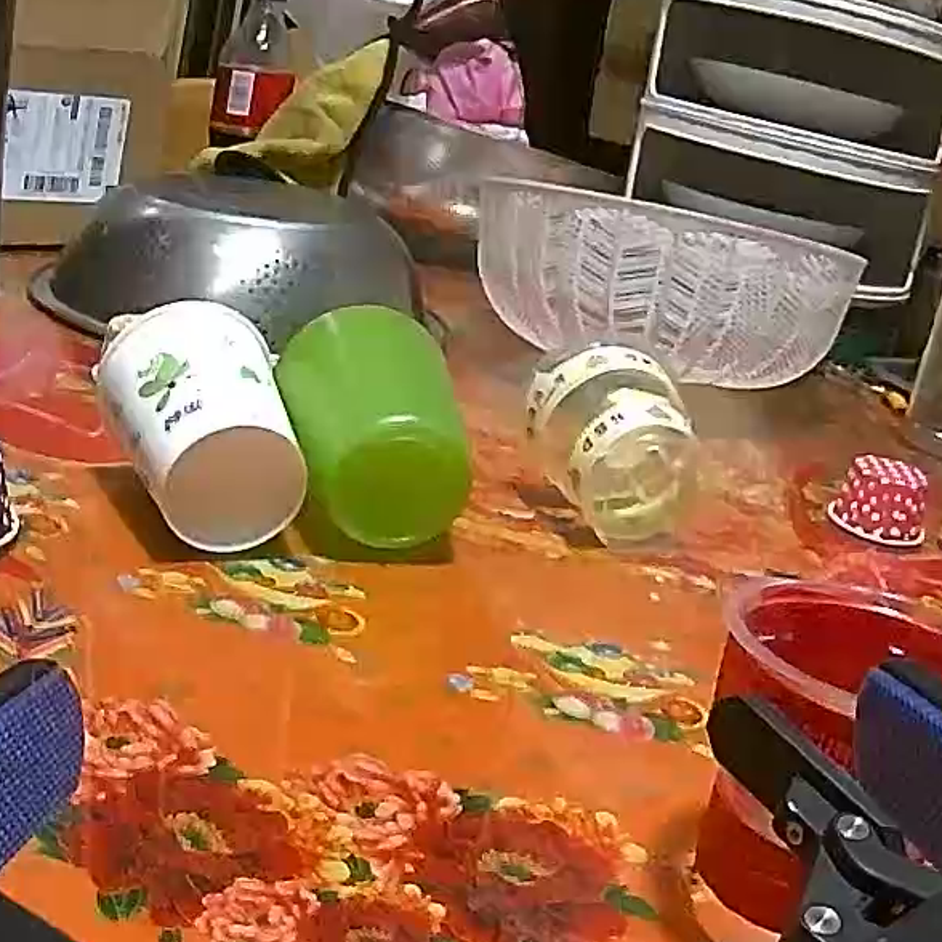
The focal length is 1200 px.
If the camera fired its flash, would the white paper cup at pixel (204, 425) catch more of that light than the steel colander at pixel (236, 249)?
yes

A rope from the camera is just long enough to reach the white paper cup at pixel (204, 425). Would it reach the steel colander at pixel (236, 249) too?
no

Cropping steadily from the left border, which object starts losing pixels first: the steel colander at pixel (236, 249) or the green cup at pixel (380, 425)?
the steel colander

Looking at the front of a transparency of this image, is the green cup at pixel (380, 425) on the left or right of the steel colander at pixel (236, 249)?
right

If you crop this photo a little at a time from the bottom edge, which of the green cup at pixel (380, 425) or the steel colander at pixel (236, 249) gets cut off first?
the green cup

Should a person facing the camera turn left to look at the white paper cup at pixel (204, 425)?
no

